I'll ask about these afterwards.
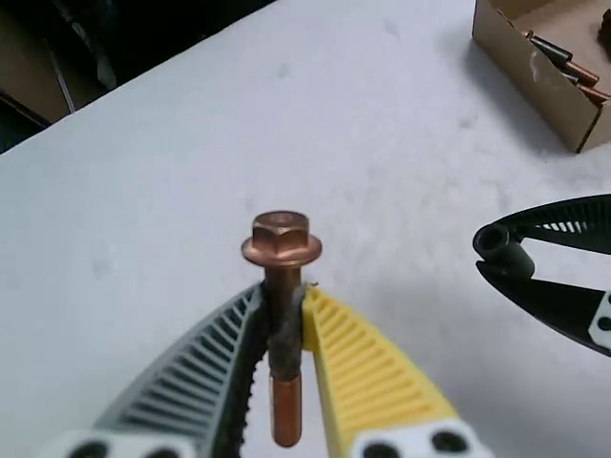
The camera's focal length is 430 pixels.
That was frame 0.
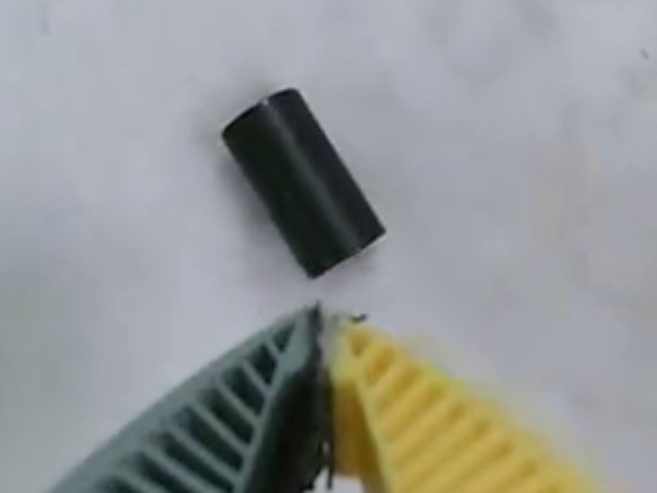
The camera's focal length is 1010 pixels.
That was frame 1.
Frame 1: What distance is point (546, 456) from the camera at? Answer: About 4.1 in from the camera.
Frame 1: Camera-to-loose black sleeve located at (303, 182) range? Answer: Roughly 7.7 in from the viewpoint.
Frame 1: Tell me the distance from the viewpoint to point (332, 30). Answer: 8.1 in from the camera.
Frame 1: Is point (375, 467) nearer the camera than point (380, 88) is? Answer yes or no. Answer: yes
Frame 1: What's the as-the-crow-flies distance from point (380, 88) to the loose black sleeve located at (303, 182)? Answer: They're about 1.1 in apart.
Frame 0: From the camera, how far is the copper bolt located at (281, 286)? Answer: 4.7 in or so.
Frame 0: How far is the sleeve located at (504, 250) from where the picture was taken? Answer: Depth: 7.9 in.
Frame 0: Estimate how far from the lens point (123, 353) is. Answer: Maybe 13.3 in.
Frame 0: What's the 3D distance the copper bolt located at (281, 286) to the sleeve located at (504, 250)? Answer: About 5.1 in.
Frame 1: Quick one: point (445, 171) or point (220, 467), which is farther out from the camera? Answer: The farther one is point (445, 171).
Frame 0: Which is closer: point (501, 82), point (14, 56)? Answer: Point (501, 82) is in front.
